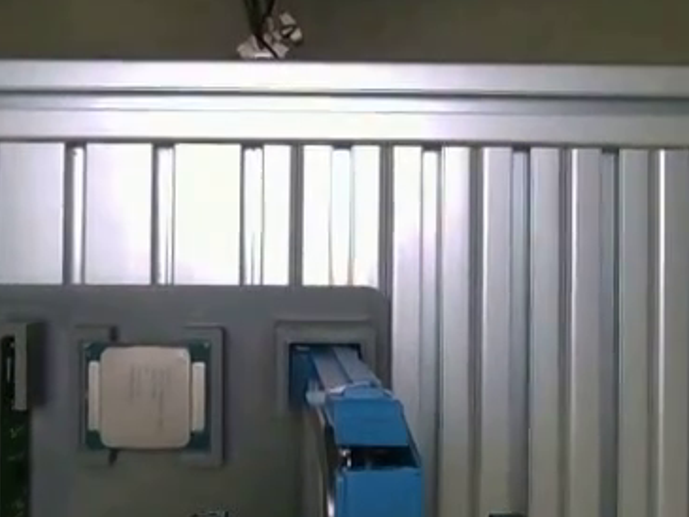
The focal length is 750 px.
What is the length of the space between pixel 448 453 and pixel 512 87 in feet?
0.541

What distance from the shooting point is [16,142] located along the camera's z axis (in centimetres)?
32.1

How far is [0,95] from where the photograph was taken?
1.051ft

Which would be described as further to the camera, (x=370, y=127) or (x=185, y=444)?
(x=370, y=127)

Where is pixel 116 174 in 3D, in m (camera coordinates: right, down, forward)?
(-0.101, -0.037, 0.323)

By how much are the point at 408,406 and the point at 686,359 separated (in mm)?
126

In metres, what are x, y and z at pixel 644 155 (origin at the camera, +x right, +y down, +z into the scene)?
(0.134, -0.046, 0.339)

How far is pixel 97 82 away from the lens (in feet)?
1.055

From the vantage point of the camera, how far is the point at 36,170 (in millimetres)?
321

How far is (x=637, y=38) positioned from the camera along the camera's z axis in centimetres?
118.3

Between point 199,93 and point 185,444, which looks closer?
point 185,444

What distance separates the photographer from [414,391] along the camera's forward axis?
33.0 cm

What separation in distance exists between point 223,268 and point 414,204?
0.089m

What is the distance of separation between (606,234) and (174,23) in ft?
3.145

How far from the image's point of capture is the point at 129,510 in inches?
12.36

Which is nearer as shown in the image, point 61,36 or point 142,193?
point 142,193

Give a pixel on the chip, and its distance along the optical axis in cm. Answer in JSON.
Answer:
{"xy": [146, 397], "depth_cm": 30.1}

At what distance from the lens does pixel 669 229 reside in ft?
1.117
